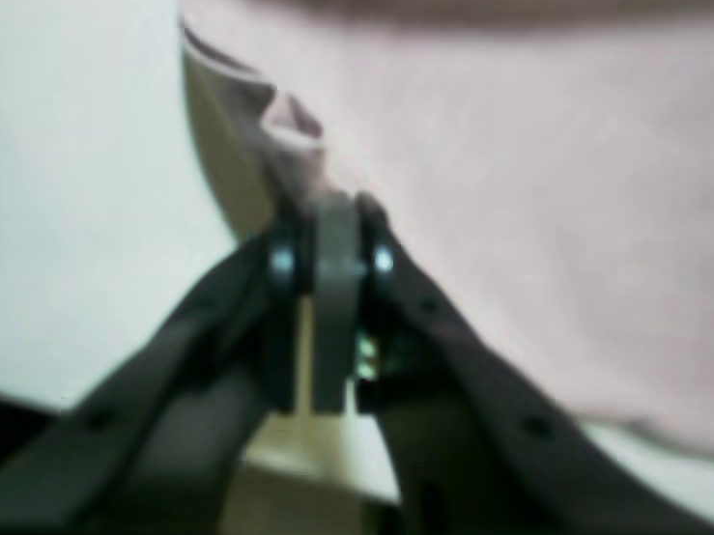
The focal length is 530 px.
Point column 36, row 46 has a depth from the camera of 5.4 inches.
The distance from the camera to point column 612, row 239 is 6.0 inches.
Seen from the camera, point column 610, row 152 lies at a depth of 5.9 inches.
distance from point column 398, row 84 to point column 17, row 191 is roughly 4.4 inches
